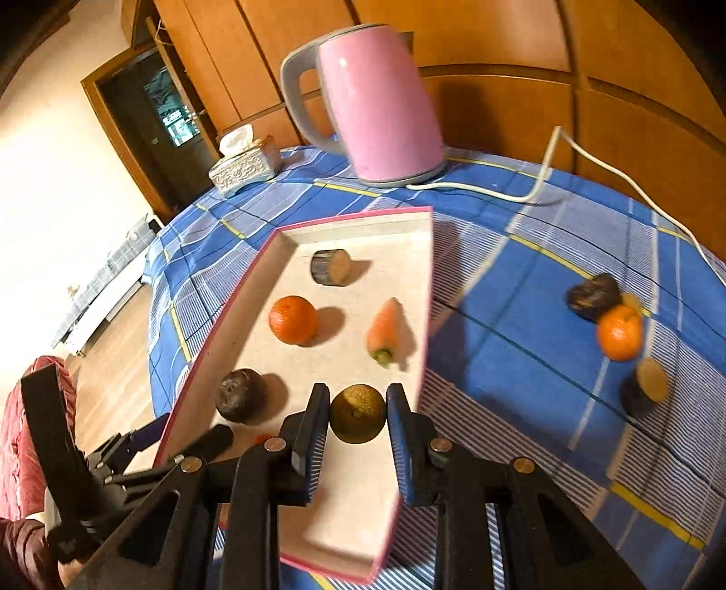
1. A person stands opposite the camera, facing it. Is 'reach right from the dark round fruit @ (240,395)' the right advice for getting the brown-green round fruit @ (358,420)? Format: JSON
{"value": "no"}
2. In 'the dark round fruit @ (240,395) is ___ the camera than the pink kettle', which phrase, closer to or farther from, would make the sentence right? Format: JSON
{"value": "closer to"}
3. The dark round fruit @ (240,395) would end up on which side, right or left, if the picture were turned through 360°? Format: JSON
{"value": "left"}
